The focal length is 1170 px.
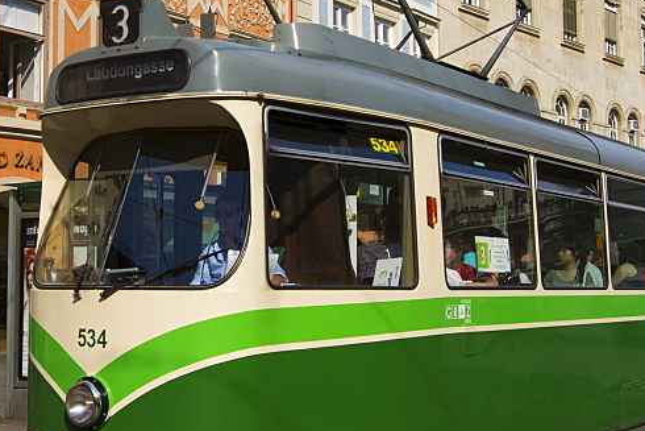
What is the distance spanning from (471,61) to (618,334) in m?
21.2

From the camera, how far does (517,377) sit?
832 centimetres

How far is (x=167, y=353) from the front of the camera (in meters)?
6.21

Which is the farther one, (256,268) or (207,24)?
(207,24)

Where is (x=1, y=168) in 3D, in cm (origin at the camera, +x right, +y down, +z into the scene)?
(-509, -76, 1868)

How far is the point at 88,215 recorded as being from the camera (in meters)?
6.78

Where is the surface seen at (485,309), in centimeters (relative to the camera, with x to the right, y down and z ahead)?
(110, 63, 791)

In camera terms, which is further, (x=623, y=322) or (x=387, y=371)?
(x=623, y=322)

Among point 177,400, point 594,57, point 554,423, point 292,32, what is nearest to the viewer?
point 177,400

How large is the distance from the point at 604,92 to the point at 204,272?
3364 centimetres

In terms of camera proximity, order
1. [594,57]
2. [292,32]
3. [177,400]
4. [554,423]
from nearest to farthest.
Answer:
1. [177,400]
2. [292,32]
3. [554,423]
4. [594,57]

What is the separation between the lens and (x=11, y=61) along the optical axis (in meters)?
19.3

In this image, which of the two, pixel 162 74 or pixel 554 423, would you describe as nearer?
pixel 162 74

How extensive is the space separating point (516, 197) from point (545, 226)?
0.52m

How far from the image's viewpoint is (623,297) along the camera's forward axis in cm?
1031

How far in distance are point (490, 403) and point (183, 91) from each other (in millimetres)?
3125

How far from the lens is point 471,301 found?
7.75 m

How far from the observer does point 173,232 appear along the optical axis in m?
6.41

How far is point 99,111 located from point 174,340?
4.92 feet

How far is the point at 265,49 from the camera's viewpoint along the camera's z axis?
6.76 metres

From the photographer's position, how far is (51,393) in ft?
22.0

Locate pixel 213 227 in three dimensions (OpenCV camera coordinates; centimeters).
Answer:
(-58, 6, 631)

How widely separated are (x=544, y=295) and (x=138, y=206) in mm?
3566
